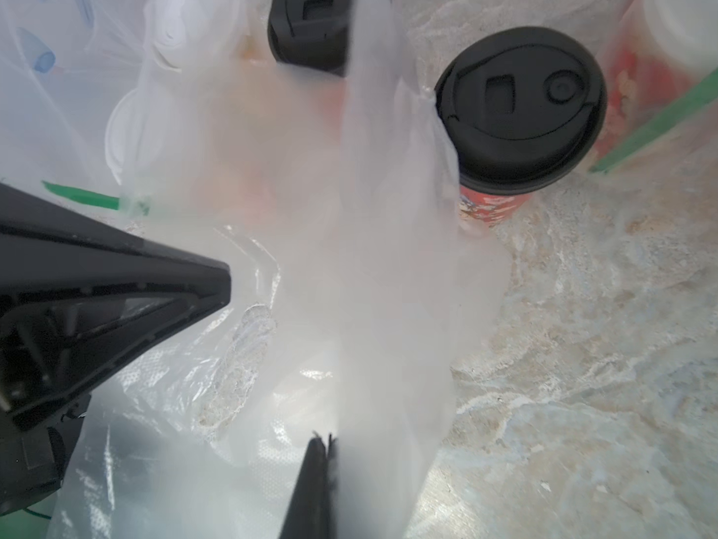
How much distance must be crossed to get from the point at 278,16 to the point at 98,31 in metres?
0.14

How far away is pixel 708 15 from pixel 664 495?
0.32m

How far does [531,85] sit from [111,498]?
0.57 meters

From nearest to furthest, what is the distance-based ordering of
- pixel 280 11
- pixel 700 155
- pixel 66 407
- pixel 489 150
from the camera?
pixel 66 407 < pixel 489 150 < pixel 280 11 < pixel 700 155

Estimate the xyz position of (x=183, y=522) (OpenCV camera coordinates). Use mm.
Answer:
(-207, 278, 375)

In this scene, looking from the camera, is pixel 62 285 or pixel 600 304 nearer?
pixel 62 285

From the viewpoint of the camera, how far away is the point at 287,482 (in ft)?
1.16

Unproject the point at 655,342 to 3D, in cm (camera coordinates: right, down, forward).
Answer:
(25.5, 5.9, 30.8)

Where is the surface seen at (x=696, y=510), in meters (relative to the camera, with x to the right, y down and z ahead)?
(0.269, 0.180, 0.289)

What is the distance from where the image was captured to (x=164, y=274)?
0.11m

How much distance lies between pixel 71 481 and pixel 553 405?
56.6 cm

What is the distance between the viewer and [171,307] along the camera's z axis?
0.392 ft

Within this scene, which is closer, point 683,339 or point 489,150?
point 489,150

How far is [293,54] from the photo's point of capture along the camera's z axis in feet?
0.73

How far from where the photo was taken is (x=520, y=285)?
337mm

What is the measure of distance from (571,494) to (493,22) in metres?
0.44

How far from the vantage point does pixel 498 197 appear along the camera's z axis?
0.22 meters

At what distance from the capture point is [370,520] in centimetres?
6.6

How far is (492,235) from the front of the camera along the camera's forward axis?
1.142ft

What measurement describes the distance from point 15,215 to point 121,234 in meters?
0.03

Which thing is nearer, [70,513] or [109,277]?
[109,277]

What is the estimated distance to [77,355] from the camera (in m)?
0.11

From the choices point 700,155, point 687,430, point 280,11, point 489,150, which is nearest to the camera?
point 489,150
